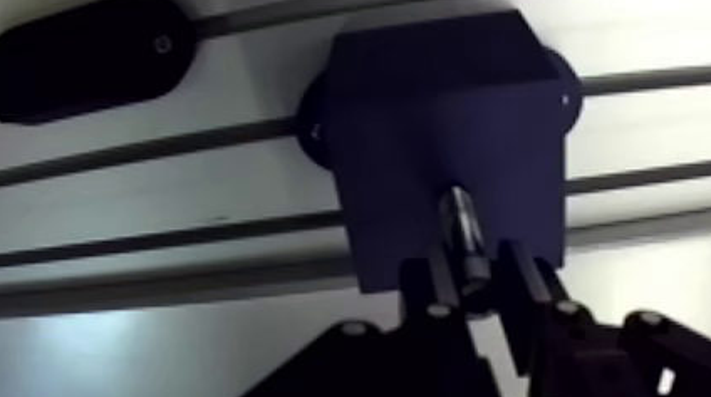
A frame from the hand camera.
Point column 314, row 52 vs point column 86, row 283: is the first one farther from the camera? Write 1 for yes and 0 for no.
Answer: 0
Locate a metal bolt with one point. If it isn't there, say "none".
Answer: column 467, row 238
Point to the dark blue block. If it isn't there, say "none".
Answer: column 445, row 134
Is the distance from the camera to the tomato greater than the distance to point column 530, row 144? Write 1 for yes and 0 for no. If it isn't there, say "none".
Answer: none
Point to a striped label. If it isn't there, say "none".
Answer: none
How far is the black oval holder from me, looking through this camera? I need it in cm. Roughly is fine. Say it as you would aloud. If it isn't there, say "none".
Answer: Twenty-four centimetres.
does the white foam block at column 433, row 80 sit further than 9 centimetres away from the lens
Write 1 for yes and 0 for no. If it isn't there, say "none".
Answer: none
